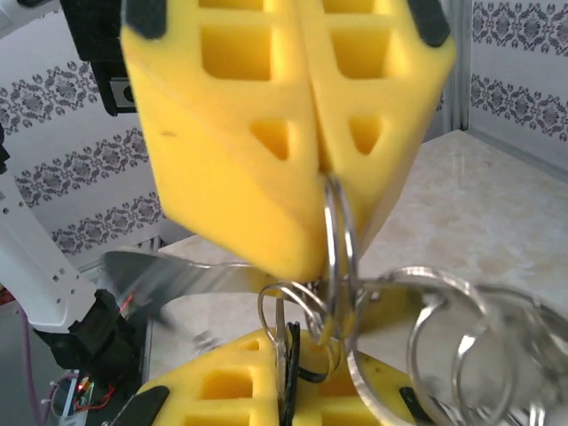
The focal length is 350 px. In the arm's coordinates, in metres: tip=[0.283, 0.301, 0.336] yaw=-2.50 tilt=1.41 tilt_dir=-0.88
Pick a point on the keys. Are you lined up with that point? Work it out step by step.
Keys: pixel (288, 377)
Going straight down, the gripper lands at: (286, 348)
Error right in the picture ≈ 0.005 m
Error up in the picture ≈ -0.018 m
Picture right, in the arm's axes = (cos(yaw), sin(yaw)) = (cos(-2.50), sin(-2.50)) = (-0.801, -0.598)
Picture up, in the arm's axes = (-sin(yaw), cos(yaw)) = (0.598, -0.801)
Move = error right × picture right + error up × picture up = 0.005 × (-0.801, -0.598) + (-0.018) × (0.598, -0.801) = (-0.015, 0.011) m
Target = tip + move = (0.283, 0.301) + (-0.015, 0.011) = (0.268, 0.312) m
Distance to move = √((-0.015)² + 0.011²) = 0.019 m
Lined up (within 0.02 m)? 0.019 < 0.02, so yes
